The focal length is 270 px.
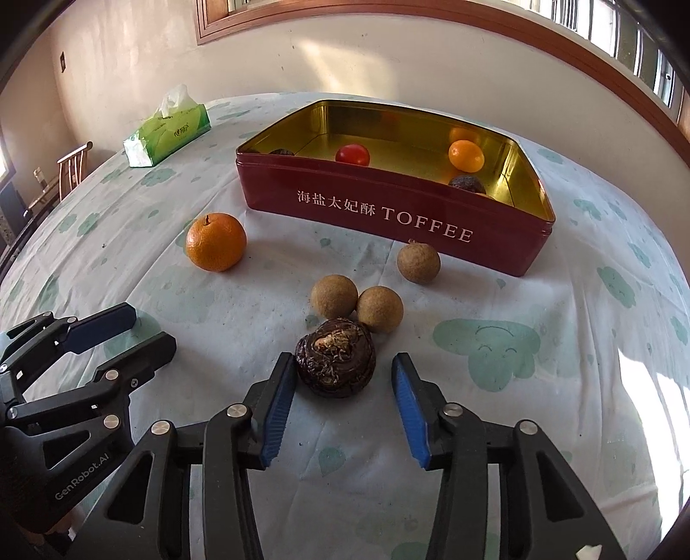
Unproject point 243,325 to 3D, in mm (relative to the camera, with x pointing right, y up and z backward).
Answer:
(-56, -18, -141)

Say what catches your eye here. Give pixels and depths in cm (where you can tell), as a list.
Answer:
- table (568, 413)
- red fruit (352, 154): 21.3 cm
- wooden chair (65, 172)
- small orange fruit (466, 156): 22.4 cm
- dark wrinkled fruit (335, 363): 10.6 cm
- green tissue pack (168, 129): 28.0 cm

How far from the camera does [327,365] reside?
0.348 ft

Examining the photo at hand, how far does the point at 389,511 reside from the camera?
8.5cm

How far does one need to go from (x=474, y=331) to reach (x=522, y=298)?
5.0cm

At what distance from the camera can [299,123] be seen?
241mm

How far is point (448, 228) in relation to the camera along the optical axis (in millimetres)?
155

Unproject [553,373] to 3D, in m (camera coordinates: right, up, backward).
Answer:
(0.126, -0.049, -0.117)

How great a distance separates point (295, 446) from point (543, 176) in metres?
0.411

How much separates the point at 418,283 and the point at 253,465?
0.415 ft

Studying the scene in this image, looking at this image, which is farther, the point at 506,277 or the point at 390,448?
the point at 506,277

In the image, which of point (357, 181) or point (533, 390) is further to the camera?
point (357, 181)

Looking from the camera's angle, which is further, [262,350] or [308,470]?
[262,350]

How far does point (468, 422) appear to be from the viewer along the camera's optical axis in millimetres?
67

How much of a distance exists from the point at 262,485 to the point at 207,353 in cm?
7.5

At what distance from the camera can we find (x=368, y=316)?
12.2cm

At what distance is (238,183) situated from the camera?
0.231 meters

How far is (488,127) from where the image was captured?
370 mm
